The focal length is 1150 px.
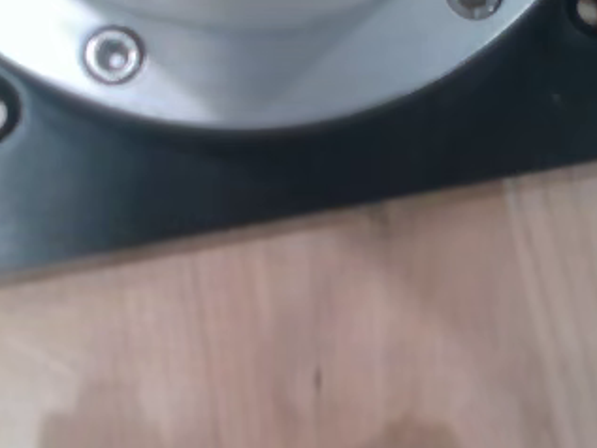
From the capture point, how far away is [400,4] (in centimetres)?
14.2

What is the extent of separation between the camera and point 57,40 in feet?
0.537

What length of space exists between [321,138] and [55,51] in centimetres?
3.9

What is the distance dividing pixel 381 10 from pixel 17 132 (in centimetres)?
6.4

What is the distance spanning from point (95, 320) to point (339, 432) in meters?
0.041

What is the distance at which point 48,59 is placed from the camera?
0.536 feet

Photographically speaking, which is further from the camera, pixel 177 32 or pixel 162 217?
pixel 162 217

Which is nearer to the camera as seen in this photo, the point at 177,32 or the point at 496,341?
the point at 177,32

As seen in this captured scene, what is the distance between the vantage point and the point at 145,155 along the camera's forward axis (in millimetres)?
171

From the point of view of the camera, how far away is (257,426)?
17.8cm

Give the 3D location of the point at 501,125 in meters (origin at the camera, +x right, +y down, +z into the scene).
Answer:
(0.031, -0.015, 0.174)

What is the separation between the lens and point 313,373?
17.8 cm

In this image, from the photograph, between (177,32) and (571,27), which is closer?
(177,32)

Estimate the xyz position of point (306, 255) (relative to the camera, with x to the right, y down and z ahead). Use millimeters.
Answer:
(1, 5, 180)

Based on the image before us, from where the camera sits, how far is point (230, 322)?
17.9 centimetres

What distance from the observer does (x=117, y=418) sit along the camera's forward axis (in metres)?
0.178

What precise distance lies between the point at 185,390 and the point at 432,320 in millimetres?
40

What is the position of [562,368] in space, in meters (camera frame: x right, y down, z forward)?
(0.041, 0.022, 0.178)

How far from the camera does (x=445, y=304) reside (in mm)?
179

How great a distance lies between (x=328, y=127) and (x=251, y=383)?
0.139ft
